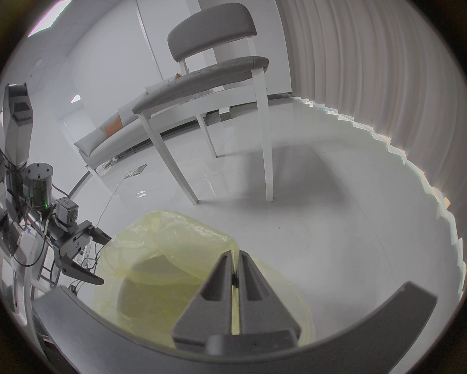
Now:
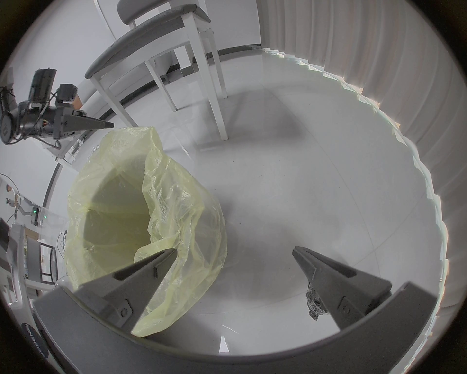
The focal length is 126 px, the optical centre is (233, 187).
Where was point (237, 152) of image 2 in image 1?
[282, 218]
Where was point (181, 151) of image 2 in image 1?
[221, 206]
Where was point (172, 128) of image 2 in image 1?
[211, 177]
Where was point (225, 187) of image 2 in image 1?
[269, 256]
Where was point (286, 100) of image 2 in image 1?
[326, 158]
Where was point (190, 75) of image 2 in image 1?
[227, 121]
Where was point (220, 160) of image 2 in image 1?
[265, 224]
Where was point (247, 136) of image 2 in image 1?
[292, 199]
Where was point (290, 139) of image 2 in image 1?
[335, 205]
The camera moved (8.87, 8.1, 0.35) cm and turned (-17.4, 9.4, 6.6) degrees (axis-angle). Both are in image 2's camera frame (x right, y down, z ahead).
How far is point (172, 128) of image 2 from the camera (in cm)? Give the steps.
Same point in image 1: (211, 177)
Lens distortion: too large to triangulate
Estimated depth ≈ 59.6 cm
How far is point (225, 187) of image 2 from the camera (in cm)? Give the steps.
Same point in image 1: (269, 256)
Lens distortion: too large to triangulate
Estimated depth ≈ 39.0 cm
